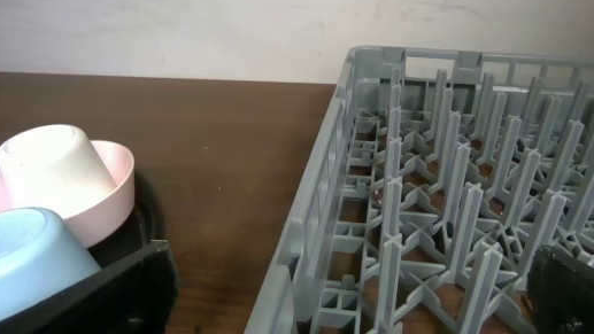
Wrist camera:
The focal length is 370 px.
How far should you strafe to line up with the small white cup at (54, 173) in millimeters?
224 mm left

How far should I advance the hand so its fingertips are level with the small white cup at (54, 173) in millimeters?
about 164 mm

